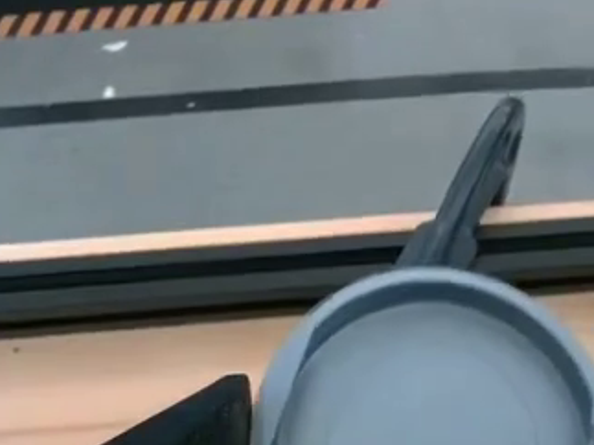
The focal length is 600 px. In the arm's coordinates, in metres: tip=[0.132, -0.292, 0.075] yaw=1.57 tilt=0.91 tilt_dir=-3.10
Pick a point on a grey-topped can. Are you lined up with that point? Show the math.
Grey-topped can: at (434, 442)
Spot straight below the gripper: (445, 403)
Error right in the image ≈ -0.002 m
Error up in the image ≈ -0.007 m
Image right, in the arm's axes = (cos(yaw), sin(yaw)) = (cos(1.57), sin(1.57)) = (0.001, 1.000)
Image up, in the arm's axes = (-sin(yaw), cos(yaw)) = (-1.000, 0.001)
Move = error right * image right + error up * image up = -0.002 * (0.001, 1.000) + (-0.007) * (-1.000, 0.001) = (0.007, -0.002) m
New position = tip + move = (0.132, -0.292) + (0.007, -0.002) = (0.139, -0.294) m
Length of the move = sqrt(0.007^2 + (-0.002)^2) = 0.007 m
Lined up (within 0.02 m)? 0.007 < 0.02, so yes
